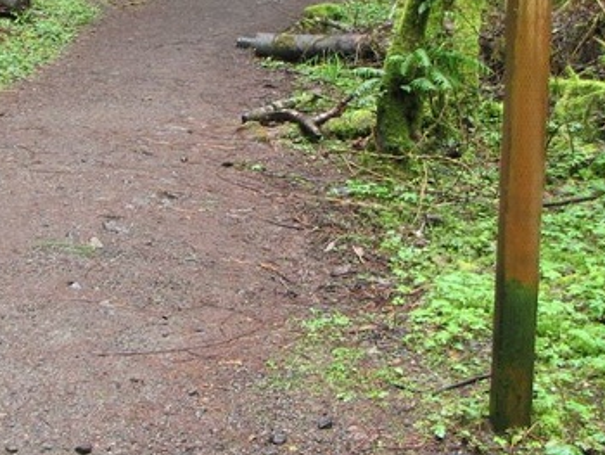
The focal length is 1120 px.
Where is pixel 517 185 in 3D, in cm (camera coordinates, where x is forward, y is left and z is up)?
(387, -74, 15)

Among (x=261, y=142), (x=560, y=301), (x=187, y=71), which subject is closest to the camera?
(x=560, y=301)

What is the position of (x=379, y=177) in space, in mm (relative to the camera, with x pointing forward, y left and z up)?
(7311, -498, 330)

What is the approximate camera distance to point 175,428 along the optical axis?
14.0 ft

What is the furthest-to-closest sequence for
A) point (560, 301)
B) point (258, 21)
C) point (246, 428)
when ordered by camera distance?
point (258, 21) → point (560, 301) → point (246, 428)

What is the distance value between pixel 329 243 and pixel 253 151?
1802 mm

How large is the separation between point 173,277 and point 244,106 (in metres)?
3.82

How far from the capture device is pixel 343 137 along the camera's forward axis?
26.4 ft

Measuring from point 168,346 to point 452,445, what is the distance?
1.37 meters

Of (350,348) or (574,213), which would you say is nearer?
(350,348)

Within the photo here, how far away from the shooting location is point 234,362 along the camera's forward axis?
15.8ft

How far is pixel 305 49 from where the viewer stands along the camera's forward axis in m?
11.0

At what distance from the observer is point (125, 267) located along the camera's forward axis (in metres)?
5.74

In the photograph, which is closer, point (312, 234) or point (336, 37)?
point (312, 234)

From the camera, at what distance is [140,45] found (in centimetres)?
1189

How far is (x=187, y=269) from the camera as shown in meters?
5.77

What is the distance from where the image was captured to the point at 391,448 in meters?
4.18

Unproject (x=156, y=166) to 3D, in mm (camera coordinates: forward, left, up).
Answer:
(7401, 972, 403)

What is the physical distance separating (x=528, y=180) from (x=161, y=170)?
3862 millimetres

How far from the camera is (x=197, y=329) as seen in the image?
16.8ft

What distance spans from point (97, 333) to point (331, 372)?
1070mm

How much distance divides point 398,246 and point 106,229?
162cm

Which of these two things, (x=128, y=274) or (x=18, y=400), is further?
(x=128, y=274)
